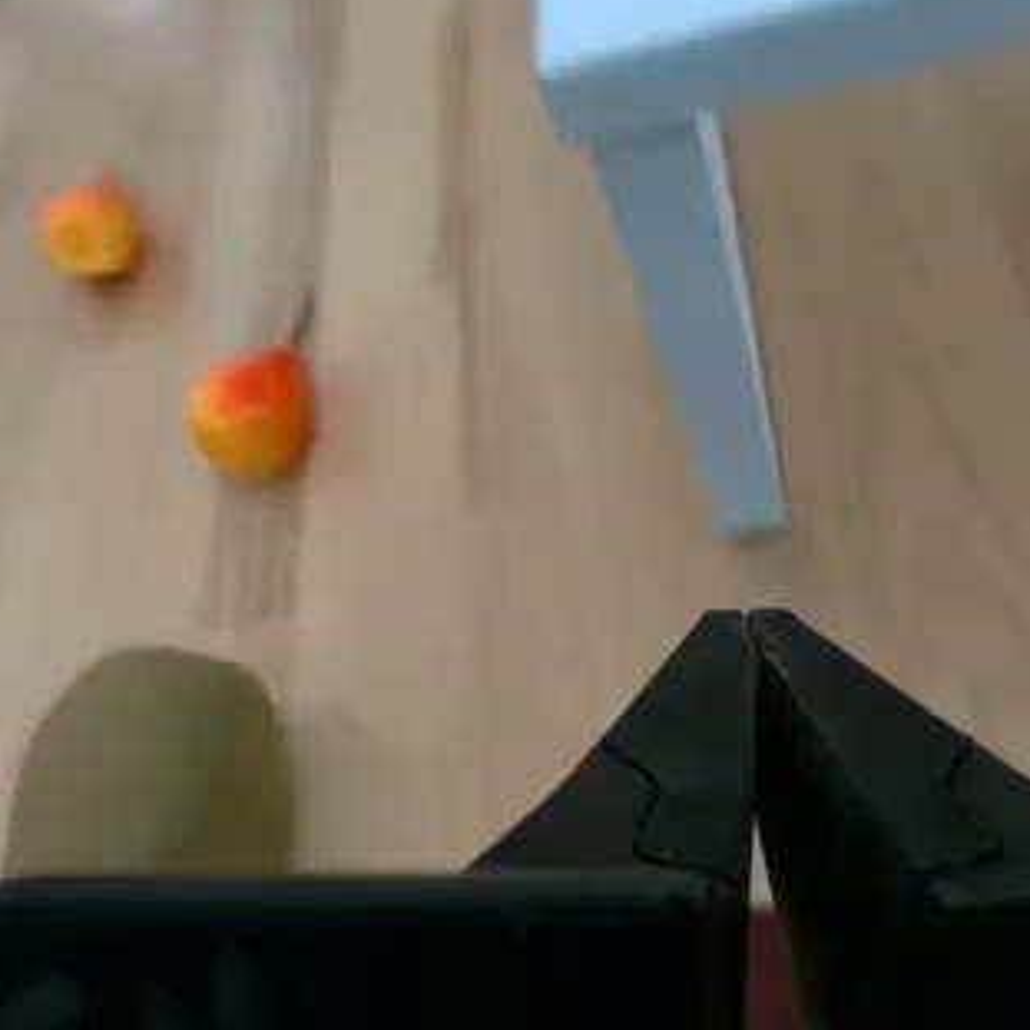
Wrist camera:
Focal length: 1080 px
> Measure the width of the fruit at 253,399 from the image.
Approximately 3.0 centimetres.
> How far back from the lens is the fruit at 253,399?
I'd estimate 27.1 centimetres.
